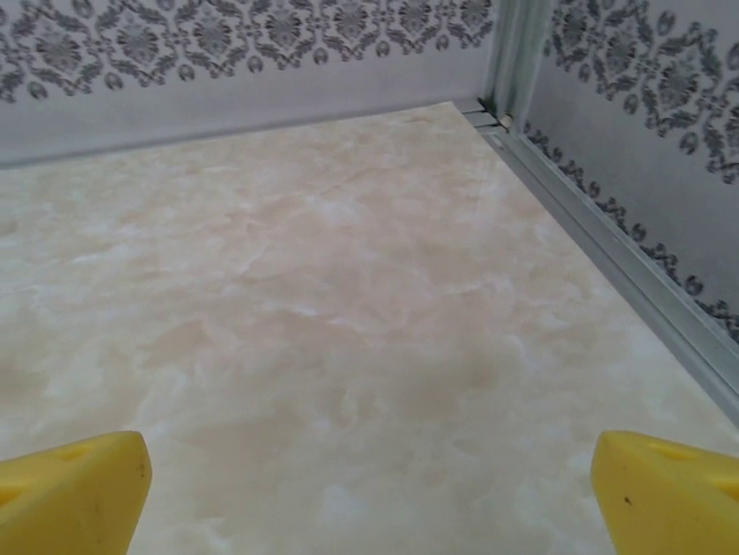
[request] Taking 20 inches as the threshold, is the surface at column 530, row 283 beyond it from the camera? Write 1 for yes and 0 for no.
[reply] 0
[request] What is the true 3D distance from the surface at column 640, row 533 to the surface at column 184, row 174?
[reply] Straight-line distance, the surface at column 640, row 533 to the surface at column 184, row 174: 14 inches.
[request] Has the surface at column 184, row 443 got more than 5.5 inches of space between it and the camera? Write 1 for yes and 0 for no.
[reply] 1
